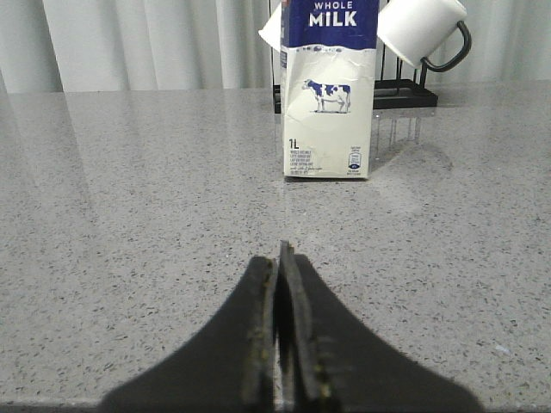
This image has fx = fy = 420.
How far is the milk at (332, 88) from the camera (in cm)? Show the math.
Actual size ≈ 7.2 cm
Edge pixels: (281, 87), (373, 89)
Size in the image = √((373 − 281)² + (89 − 87)²) = 92 px
Depth = focal length × actual size ÷ size in the image = 420 × 7.2 ÷ 92 = 32.9 cm
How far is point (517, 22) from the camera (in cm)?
73.1
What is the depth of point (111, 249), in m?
0.285
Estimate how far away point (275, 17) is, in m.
0.535
